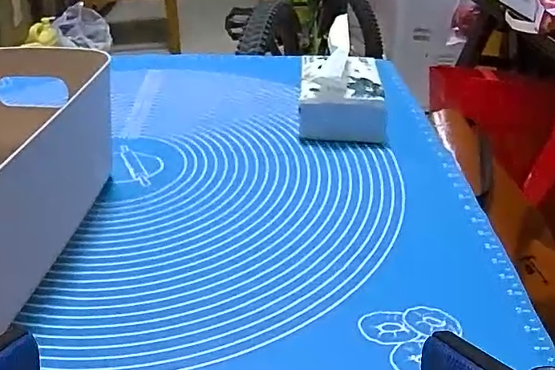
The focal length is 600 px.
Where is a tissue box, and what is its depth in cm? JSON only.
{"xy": [343, 107], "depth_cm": 61.0}
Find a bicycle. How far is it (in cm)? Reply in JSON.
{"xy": [293, 20], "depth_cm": 113.7}
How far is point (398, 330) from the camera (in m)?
0.39
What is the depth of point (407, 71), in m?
1.76
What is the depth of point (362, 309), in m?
0.41
